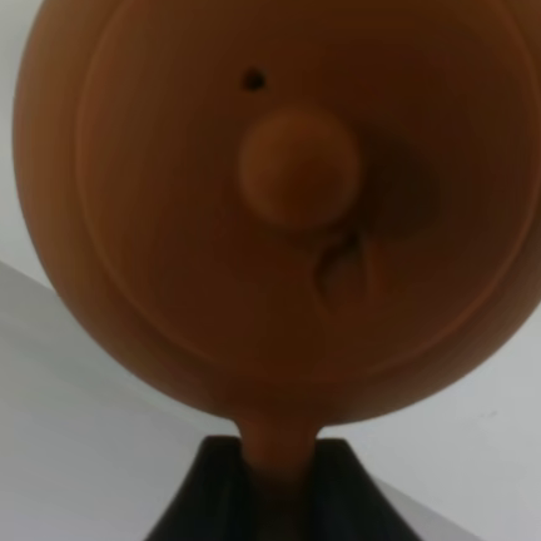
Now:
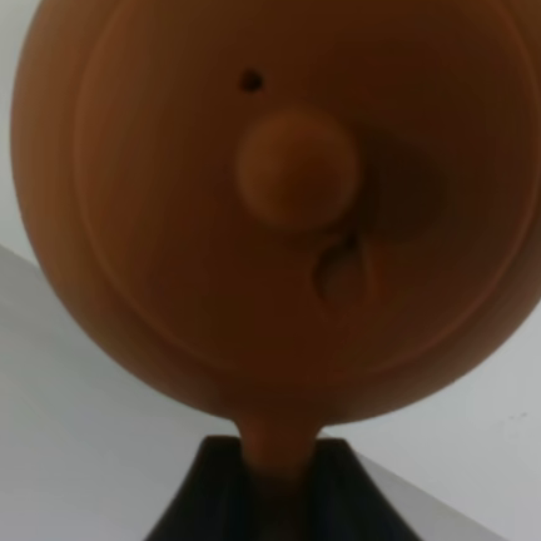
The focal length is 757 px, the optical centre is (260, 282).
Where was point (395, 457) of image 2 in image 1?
[367, 456]
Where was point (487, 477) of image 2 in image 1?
[458, 476]
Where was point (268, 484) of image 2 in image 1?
moved
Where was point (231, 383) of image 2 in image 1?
moved
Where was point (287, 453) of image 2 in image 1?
moved
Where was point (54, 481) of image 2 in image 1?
[25, 482]
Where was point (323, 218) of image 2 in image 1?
moved
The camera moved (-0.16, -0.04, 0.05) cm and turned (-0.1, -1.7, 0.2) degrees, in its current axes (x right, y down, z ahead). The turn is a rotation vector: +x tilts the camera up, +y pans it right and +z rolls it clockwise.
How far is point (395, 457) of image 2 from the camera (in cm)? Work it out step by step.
Match in image 1: (367, 456)
Lens distortion: small
Without the rotation = (367, 456) rotated by (0.1, 1.7, -0.2) degrees = (391, 455)
Shift in x = 391 - 395 = -4 px, too small to triangulate
Estimated depth ≈ 39.2 cm
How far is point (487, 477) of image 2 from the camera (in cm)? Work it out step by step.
Match in image 1: (458, 476)
Lens distortion: small
Without the rotation = (458, 476) rotated by (0.1, 1.7, -0.2) degrees = (483, 475)
Shift in x = 483 - 487 = -4 px, too small to triangulate
Estimated depth ≈ 36.9 cm
